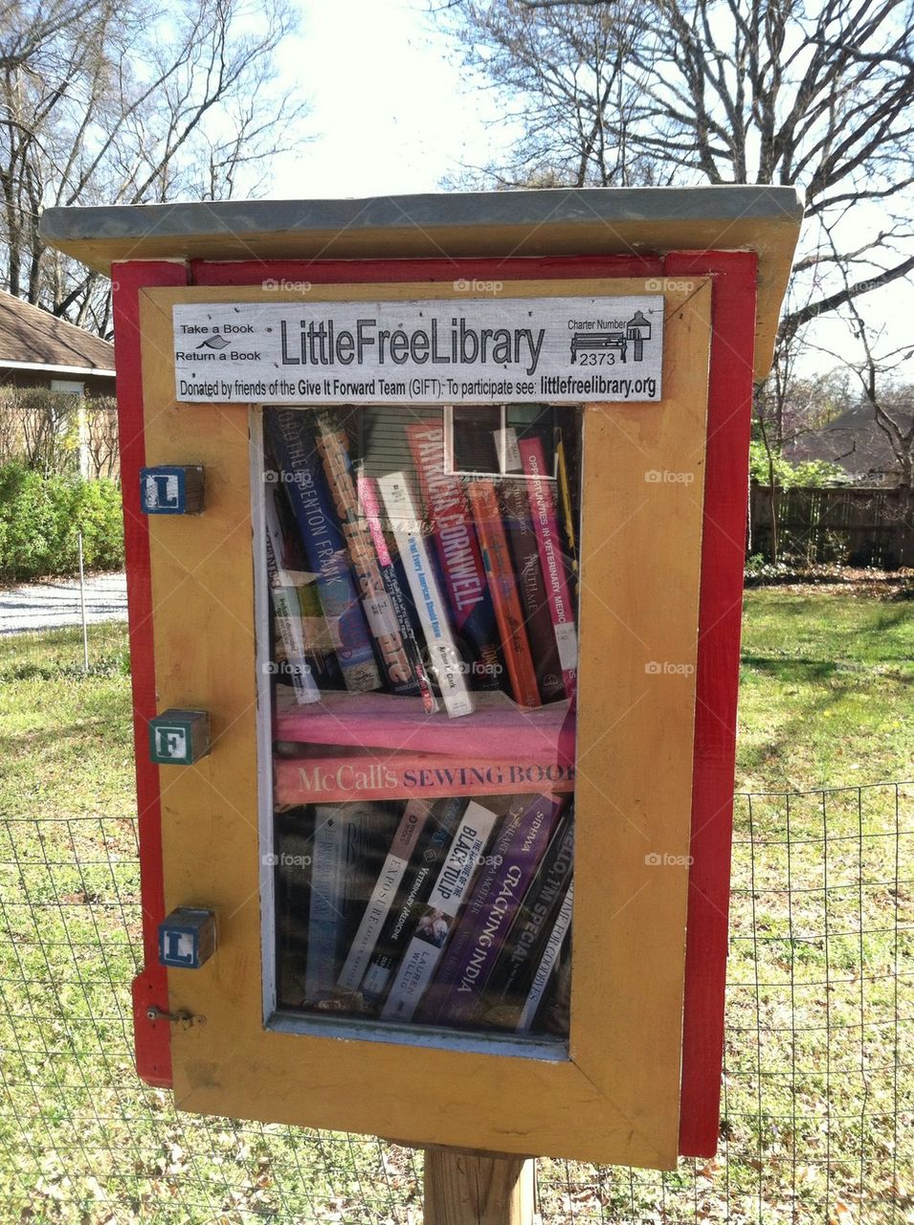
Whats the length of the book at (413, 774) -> about 213 millimetres
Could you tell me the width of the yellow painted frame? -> about 358 millimetres
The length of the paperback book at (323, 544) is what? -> about 217 millimetres
